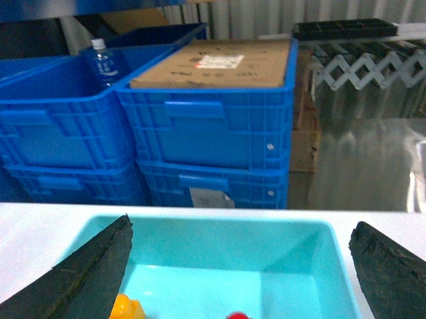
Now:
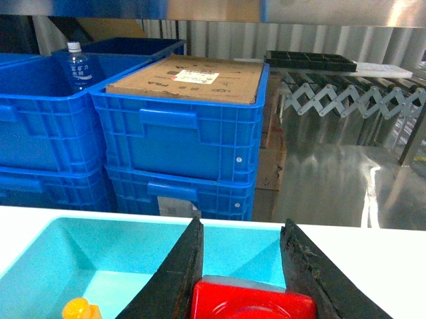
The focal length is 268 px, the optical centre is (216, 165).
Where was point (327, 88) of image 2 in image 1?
[363, 57]
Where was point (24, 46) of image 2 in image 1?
[54, 48]
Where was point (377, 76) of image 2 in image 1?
[423, 38]
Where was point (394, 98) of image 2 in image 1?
out of view
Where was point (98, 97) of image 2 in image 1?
[123, 93]
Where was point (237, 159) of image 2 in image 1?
[269, 146]
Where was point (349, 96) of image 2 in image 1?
[389, 63]
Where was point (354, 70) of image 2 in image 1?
[395, 34]
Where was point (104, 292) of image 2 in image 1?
[144, 285]
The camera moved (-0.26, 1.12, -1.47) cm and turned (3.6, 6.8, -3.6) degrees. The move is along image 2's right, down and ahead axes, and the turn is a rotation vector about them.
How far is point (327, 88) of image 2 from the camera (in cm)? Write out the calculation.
Same point in image 1: (363, 57)
Lens distortion: small
With the camera's turn undone = (363, 57) rotated by (-3.6, -6.8, 3.6) degrees = (327, 89)
Shift in y = 89 − 88 = 1 px, too small to triangulate
Estimated depth ≈ 131.1 cm
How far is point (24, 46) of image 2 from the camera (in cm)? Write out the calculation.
Same point in image 1: (54, 48)
Lens distortion: small
With the camera's turn undone = (54, 48) rotated by (-3.6, -6.8, 3.6) degrees = (20, 48)
Shift in x = 20 − 24 = -4 px, too small to triangulate
Estimated depth ≈ 112.1 cm
